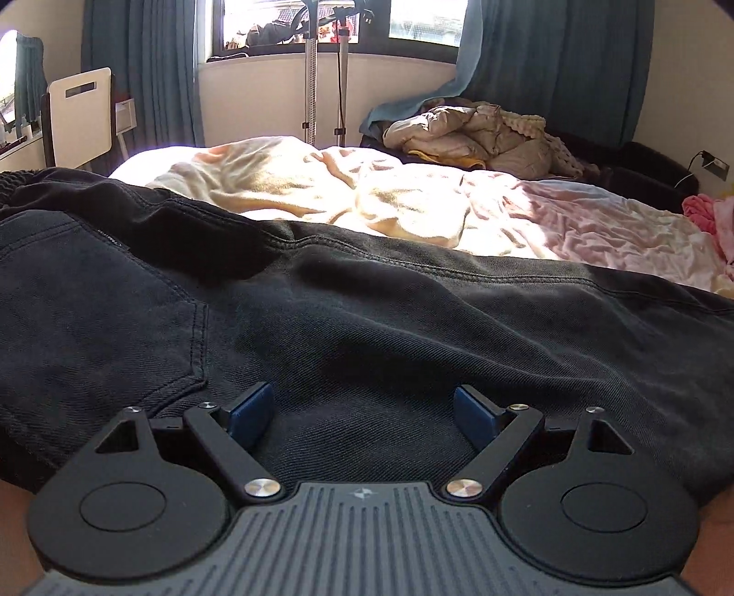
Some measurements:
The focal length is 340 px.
Which one's nearer, the spot at (390, 125) or the spot at (247, 185)? The spot at (247, 185) is in front.
Less than 3m from the camera: is that where the spot at (457, 78) is? Write 1 for yes and 0 for no. 1
Depth reading at the spot at (220, 417)? I'd say 0.096m.
Not the pixel distance, the real one: how far is the spot at (247, 185) from the spot at (408, 402)? It comes to 0.323m.
Is it the spot at (408, 402) or the spot at (621, 129) that's farther from the camera? The spot at (621, 129) is the more distant one.
The spot at (579, 388) — depth? 0.146m or so.
Please compute the straight-line distance between the spot at (579, 388) and the spot at (220, 417). Best guess: 0.161m.
